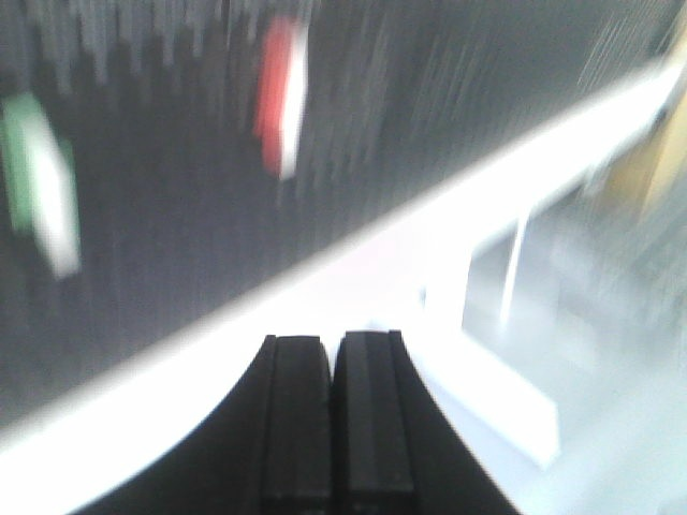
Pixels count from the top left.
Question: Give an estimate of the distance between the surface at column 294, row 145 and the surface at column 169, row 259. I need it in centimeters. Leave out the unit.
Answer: 10.1

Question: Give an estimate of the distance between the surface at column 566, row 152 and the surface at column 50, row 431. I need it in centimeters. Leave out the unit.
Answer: 56.7

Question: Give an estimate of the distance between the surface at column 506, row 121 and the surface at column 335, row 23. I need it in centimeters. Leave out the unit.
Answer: 24.5

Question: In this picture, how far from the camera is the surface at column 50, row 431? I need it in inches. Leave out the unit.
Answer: 12.0

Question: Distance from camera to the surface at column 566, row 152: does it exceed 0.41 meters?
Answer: Yep

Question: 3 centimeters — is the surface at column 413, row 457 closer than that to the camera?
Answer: Nope

